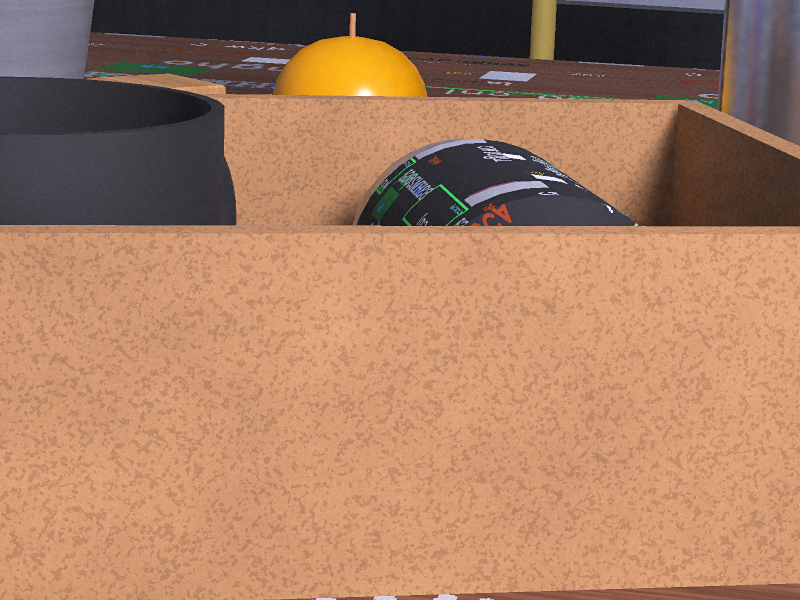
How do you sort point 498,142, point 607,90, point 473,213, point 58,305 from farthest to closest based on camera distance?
point 607,90
point 498,142
point 473,213
point 58,305

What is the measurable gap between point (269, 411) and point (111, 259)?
43 millimetres

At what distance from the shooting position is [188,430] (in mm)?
403

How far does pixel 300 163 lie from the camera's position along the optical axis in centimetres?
59.1

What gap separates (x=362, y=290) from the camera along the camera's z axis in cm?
40.3

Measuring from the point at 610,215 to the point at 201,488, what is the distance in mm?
125

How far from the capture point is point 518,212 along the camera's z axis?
470 millimetres

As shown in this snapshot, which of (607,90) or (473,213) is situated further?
(607,90)

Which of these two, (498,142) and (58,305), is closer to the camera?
(58,305)

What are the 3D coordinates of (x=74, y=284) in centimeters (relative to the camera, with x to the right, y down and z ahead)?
(-6.2, -0.3, 39.3)

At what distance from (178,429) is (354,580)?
1.90 inches

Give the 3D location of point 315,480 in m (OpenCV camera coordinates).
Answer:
(-0.017, 0.036, 0.410)

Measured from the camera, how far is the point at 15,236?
389mm

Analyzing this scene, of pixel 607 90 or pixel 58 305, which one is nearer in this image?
pixel 58 305

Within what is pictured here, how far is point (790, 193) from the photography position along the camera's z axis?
51.8 cm

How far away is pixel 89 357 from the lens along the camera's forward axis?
15.61 inches

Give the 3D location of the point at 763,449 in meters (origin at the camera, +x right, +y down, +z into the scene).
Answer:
(0.075, 0.031, 0.426)

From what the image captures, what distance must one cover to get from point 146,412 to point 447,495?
63mm

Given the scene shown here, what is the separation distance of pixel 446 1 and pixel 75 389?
3.237 metres

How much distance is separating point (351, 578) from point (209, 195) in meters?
0.090

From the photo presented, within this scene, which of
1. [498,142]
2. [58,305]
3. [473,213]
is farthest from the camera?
[498,142]

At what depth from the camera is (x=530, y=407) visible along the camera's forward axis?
41.5cm

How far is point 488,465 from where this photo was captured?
1.365 ft
